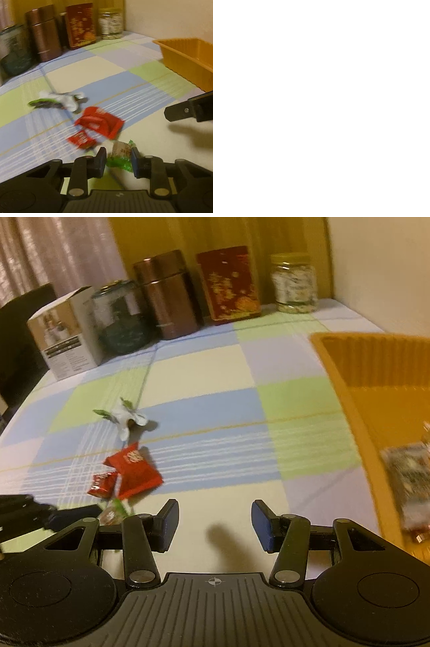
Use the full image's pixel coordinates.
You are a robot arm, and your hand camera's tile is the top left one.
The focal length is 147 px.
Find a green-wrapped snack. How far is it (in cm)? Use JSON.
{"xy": [121, 155], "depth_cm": 14.6}
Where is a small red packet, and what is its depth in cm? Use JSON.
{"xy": [81, 140], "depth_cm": 18.5}
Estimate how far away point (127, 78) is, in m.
0.314
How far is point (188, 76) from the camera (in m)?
0.292
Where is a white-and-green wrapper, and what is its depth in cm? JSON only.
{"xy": [58, 99], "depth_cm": 24.3}
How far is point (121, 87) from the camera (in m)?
0.292
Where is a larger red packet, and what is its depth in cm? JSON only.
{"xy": [101, 122], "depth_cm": 19.7}
